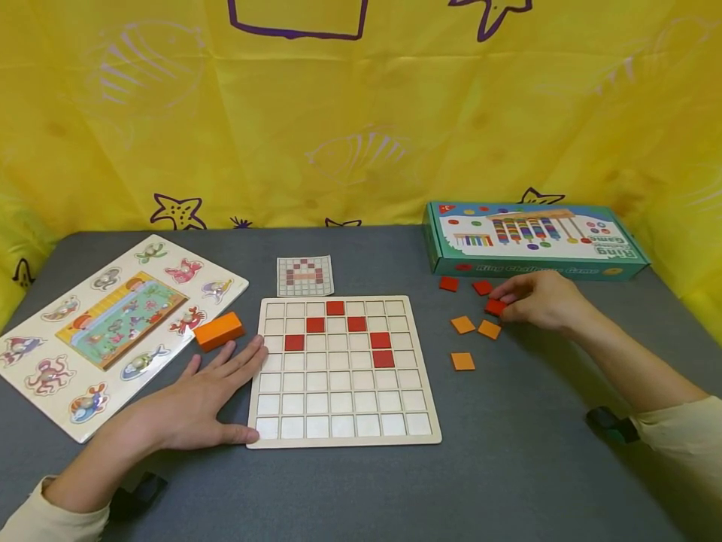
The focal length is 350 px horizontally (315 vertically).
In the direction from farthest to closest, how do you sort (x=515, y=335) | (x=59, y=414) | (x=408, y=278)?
(x=408, y=278)
(x=515, y=335)
(x=59, y=414)

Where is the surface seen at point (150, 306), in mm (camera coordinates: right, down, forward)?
(-313, 58, 492)

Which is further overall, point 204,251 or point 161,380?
point 204,251

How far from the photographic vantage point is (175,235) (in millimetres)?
606

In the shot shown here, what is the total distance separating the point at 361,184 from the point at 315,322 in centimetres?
26.3

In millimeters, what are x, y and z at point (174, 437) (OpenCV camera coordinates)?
(-172, 172, 308)

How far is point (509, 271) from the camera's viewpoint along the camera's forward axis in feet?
1.889

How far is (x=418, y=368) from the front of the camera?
0.471m

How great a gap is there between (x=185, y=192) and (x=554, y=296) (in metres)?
0.565

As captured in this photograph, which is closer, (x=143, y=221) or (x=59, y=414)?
(x=59, y=414)

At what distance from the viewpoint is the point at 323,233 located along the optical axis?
2.085 feet

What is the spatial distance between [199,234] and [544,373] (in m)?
0.591

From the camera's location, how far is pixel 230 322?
46.8 centimetres

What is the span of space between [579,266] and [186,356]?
0.601 meters

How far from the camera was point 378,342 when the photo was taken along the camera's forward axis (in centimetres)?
49.2

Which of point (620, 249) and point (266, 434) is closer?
point (266, 434)

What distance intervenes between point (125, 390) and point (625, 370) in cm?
56.4

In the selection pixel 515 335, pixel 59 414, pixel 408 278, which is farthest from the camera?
pixel 408 278

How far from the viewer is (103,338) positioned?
45.3cm

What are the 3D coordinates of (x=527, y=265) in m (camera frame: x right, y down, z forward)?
(0.258, -0.009, 0.576)

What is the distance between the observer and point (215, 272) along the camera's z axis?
0.545 metres

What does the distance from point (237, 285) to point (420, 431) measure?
0.338 metres

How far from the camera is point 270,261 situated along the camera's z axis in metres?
0.574
